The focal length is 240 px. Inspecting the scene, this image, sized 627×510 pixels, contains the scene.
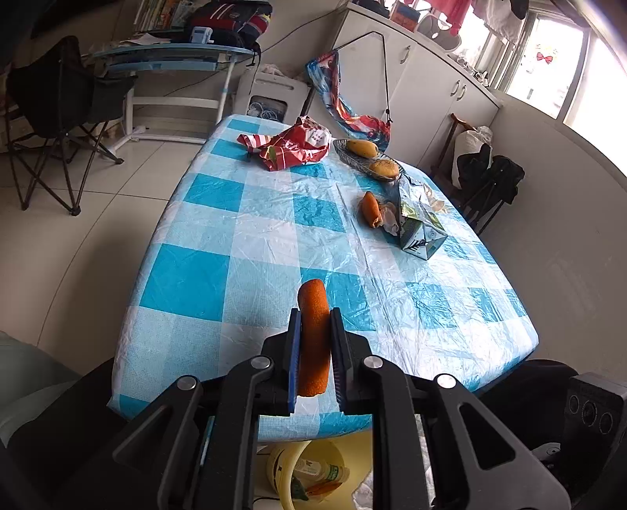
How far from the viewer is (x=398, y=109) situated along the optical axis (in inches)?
44.30

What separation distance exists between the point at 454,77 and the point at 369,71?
1.834 ft

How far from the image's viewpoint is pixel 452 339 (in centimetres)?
19.0

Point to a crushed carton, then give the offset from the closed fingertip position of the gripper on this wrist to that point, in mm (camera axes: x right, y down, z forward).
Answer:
(419,227), offset (118, -65, 113)

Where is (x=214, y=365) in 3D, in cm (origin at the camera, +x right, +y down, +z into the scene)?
(-5.4, 6.1, 11.6)

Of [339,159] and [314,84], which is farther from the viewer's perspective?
[314,84]

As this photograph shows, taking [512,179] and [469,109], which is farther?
[469,109]

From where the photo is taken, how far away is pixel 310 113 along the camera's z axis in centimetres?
112.1

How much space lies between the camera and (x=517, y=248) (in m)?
0.982

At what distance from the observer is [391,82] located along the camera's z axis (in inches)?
39.32

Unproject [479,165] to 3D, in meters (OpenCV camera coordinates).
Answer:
(0.861, -0.460, 0.962)

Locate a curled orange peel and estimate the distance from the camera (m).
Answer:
(314, 337), 0.108 m

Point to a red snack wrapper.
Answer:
(292, 147)

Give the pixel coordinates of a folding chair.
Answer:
(59, 117)

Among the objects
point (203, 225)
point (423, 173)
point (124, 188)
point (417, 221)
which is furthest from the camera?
point (124, 188)

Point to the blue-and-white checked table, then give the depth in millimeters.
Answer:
(235,219), 205 millimeters

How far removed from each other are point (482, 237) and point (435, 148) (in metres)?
0.642

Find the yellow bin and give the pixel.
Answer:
[314, 471]

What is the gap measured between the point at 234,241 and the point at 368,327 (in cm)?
12.4

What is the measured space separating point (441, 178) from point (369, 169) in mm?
1235

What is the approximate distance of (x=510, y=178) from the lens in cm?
84.6

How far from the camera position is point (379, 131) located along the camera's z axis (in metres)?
1.162

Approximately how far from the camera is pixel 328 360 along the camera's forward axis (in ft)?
0.348
